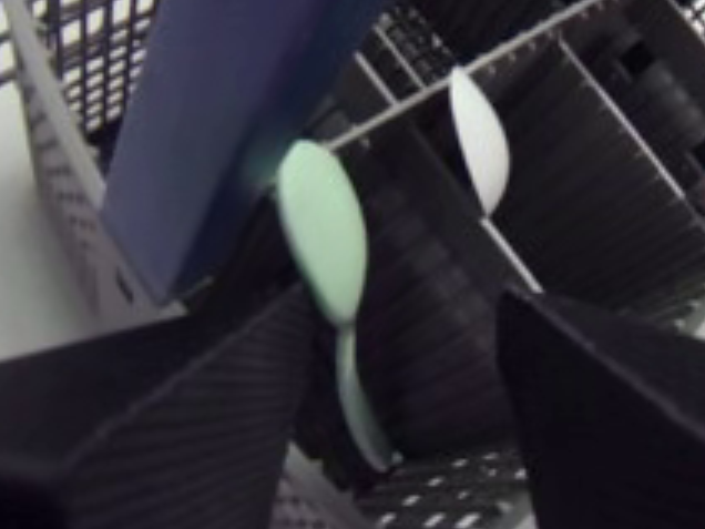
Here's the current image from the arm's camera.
measured depth of pixel (580, 111) ... 18.0 cm
pixel (673, 234) z-depth ... 17.8 cm
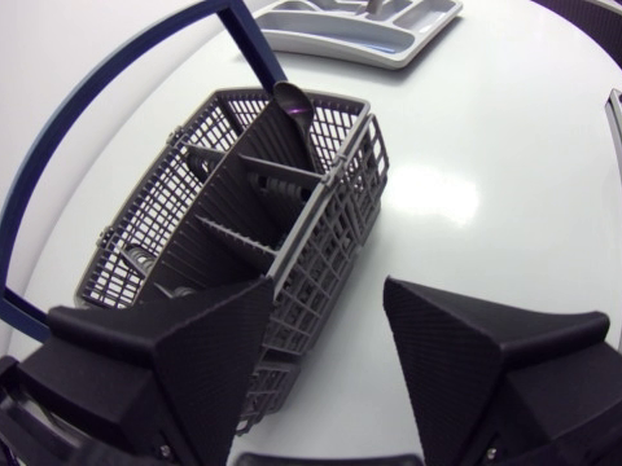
measured depth of the grey plastic lattice cutlery basket at (314, 246) ... 15.3 cm
pixel (274, 205) z-depth ... 21.0 cm
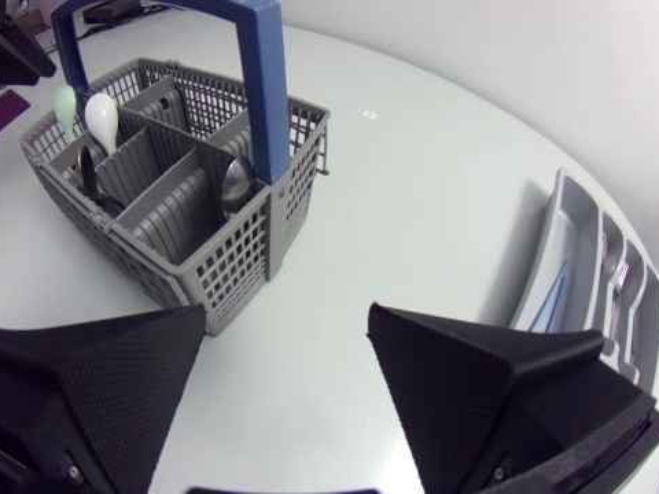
measured depth of the metal spoon at (236, 179) ... 14.1 cm
pixel (508, 144) z-depth ... 44.5 cm
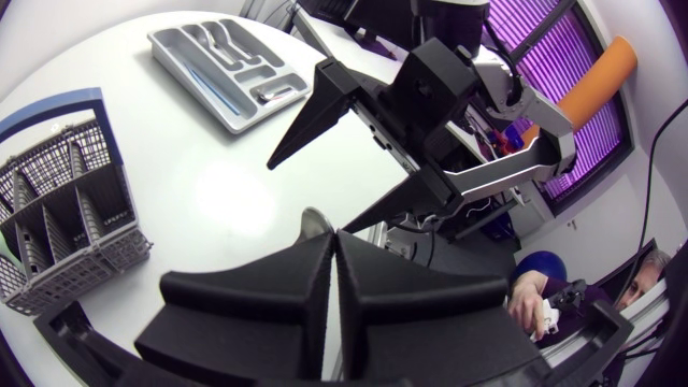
measured depth of pixel (220, 237) ... 31.2 cm
pixel (235, 37) z-depth ... 58.5 cm
